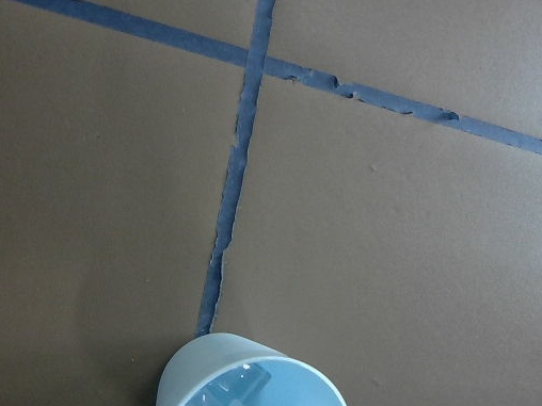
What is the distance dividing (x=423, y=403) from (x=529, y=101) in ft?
0.674

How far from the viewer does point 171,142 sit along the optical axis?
0.251 metres

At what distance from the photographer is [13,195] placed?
0.755 ft

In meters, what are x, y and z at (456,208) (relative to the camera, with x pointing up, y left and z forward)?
(-0.003, -0.114, 0.302)

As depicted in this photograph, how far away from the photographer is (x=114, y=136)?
9.58 inches

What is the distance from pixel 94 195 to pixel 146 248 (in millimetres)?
35

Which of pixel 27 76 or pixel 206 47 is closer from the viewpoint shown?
pixel 27 76

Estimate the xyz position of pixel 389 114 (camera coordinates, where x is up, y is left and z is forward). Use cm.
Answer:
(5.2, -7.0, 28.9)

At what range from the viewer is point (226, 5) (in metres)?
0.260

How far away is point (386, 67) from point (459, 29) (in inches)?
2.32

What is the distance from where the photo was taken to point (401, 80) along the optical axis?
291mm

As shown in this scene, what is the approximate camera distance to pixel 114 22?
24.4 cm

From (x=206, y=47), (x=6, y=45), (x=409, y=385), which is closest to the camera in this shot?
(x=6, y=45)

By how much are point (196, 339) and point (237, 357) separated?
67 mm

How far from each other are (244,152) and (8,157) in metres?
0.110

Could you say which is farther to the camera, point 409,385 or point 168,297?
point 409,385

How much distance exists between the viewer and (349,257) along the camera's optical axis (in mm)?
280

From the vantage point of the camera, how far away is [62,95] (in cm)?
23.7

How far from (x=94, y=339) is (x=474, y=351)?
0.735ft

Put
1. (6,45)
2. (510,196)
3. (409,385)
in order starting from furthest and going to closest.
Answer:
(510,196), (409,385), (6,45)

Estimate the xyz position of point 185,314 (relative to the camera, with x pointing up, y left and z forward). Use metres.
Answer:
(-0.057, 0.043, 0.252)

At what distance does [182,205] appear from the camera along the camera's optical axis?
0.829 ft

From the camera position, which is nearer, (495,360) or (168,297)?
(168,297)
